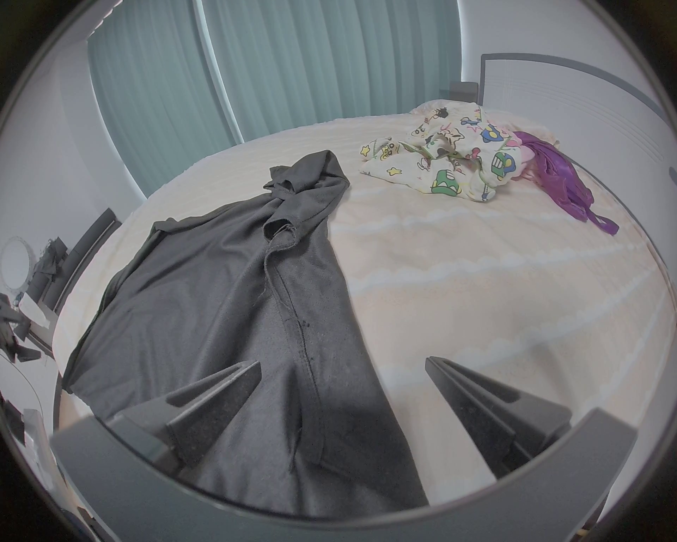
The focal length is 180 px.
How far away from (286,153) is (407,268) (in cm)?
52.0

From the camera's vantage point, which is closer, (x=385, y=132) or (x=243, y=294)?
(x=243, y=294)

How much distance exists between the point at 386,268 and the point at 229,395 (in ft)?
0.468

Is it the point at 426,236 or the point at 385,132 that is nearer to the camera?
the point at 426,236

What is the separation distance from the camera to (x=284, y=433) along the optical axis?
0.085 meters

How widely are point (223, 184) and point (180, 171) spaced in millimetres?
1793

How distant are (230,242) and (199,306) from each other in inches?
3.21

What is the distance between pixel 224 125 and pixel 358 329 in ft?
5.970

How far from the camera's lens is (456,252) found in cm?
15.7

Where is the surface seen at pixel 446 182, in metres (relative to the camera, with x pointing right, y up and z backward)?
(0.149, 0.121, -0.212)

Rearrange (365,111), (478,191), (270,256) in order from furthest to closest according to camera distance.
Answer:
1. (365,111)
2. (478,191)
3. (270,256)

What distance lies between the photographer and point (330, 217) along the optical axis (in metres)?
0.218

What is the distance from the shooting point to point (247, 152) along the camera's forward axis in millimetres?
649

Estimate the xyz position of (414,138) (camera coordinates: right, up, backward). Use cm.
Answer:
(14.9, 25.5, -29.0)

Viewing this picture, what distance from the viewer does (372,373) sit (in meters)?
0.105

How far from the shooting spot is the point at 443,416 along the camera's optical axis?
0.268 feet

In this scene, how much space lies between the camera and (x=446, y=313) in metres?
0.123

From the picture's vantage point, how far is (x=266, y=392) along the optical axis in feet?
0.345

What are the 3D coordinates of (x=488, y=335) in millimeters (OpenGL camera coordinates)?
(109, -47, -105)

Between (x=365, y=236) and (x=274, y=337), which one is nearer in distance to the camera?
(x=274, y=337)

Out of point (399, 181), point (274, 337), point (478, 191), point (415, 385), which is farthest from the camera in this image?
point (399, 181)

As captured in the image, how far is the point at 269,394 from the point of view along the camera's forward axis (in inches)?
4.09

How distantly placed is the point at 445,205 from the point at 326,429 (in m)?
0.254
